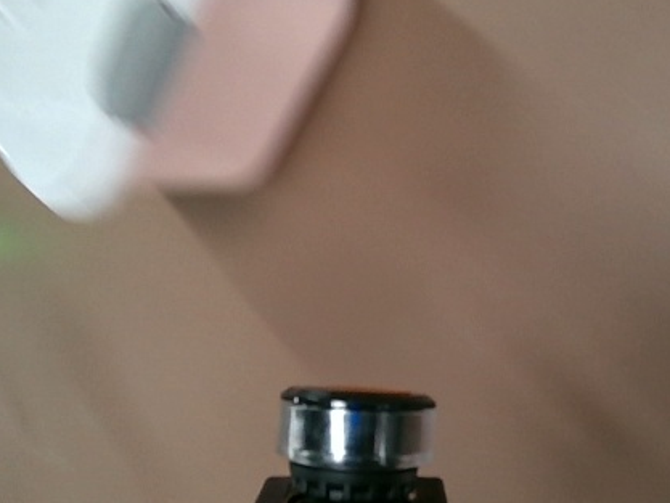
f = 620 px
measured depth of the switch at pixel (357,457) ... 13.2 centimeters.
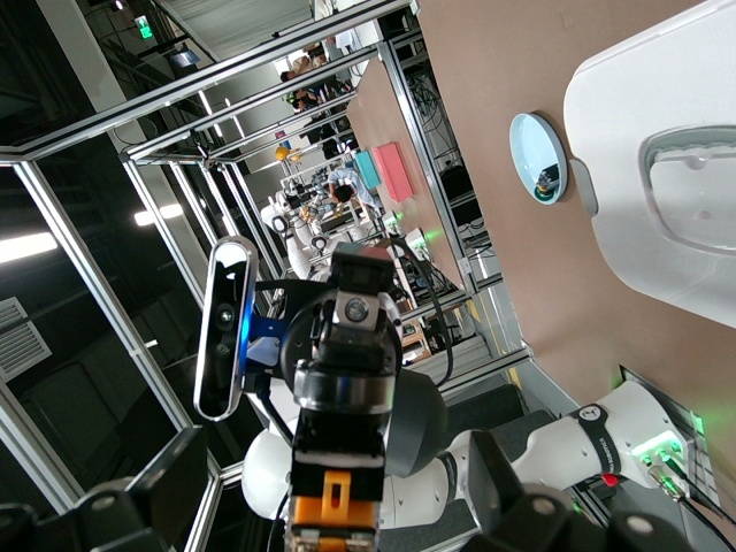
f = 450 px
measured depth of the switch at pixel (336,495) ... 26.3 centimeters.
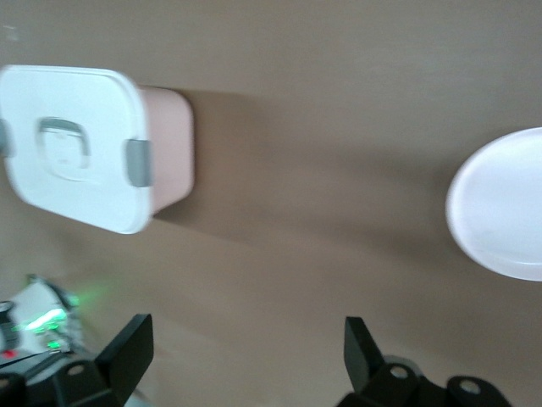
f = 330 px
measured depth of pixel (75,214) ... 53.1 centimeters.
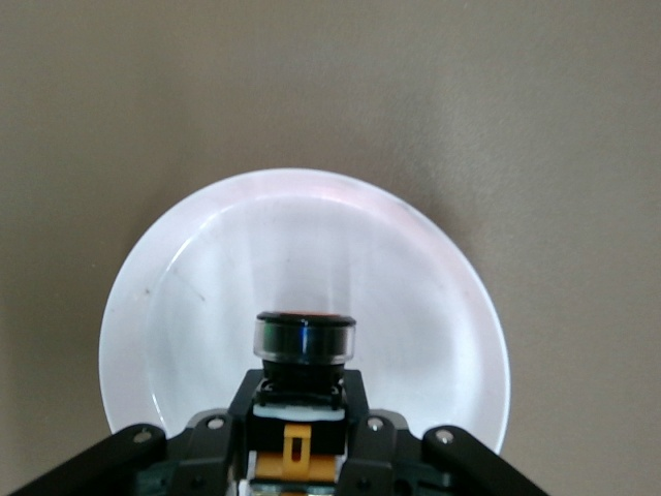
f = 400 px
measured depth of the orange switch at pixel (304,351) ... 13.5 centimeters.
